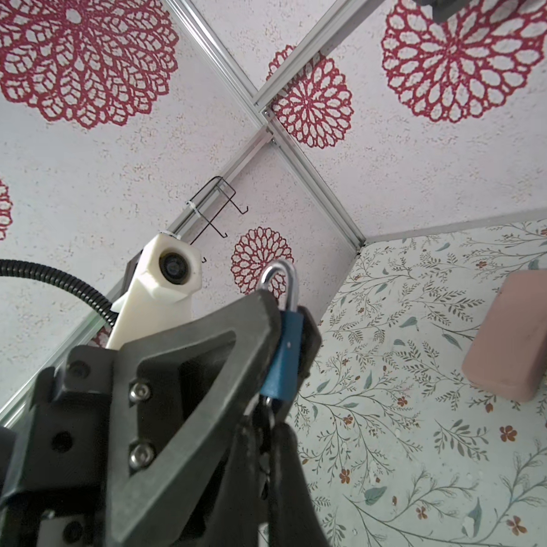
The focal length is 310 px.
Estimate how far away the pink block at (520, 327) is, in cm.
38.5
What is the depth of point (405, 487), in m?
0.366
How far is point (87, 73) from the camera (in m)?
0.571
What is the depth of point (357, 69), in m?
0.540
